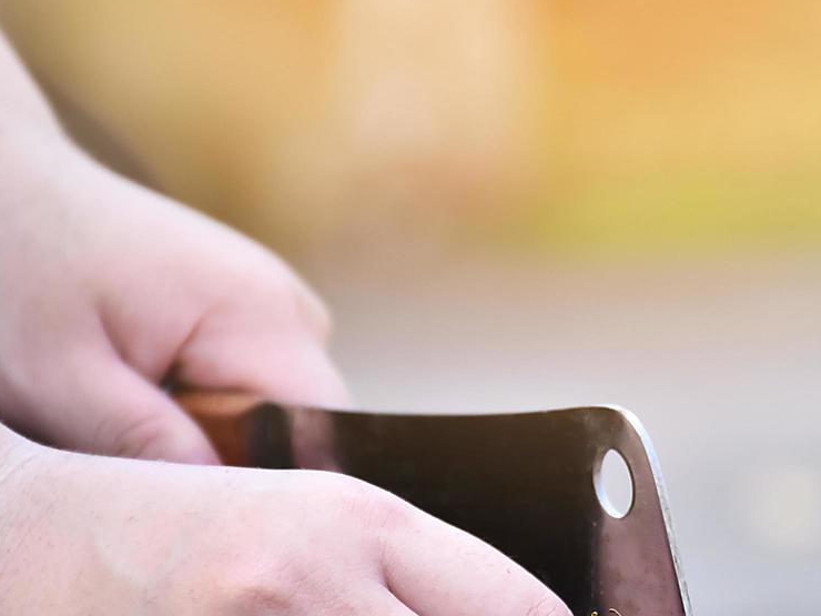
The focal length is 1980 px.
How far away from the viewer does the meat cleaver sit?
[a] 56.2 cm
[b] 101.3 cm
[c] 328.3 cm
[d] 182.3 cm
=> a
